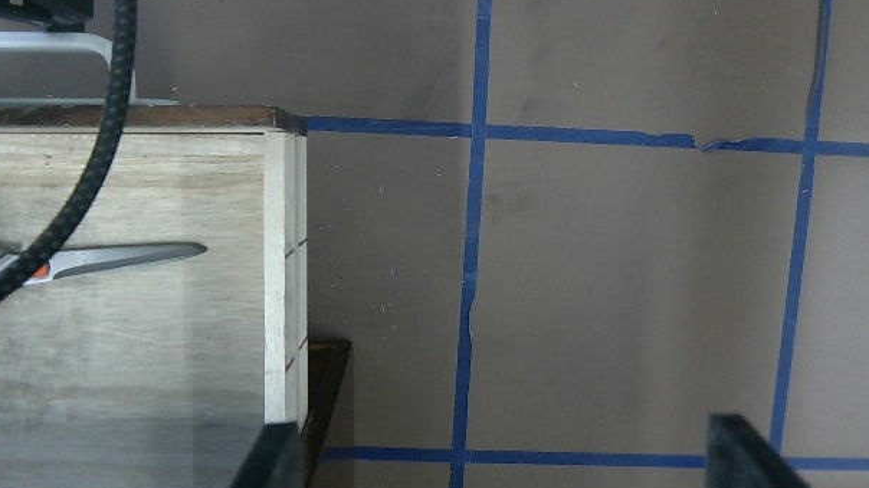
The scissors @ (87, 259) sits fourteen inches from the camera.
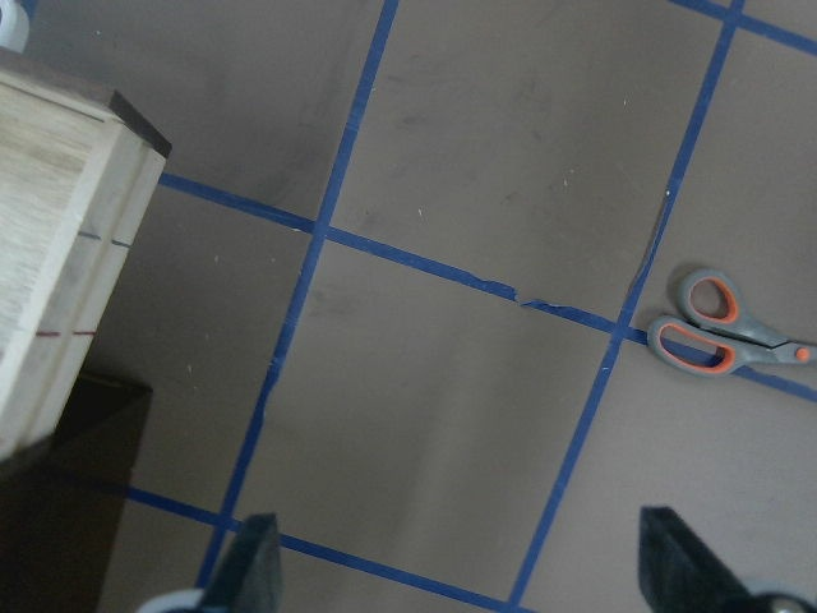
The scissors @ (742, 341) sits eighteen inches from the camera.
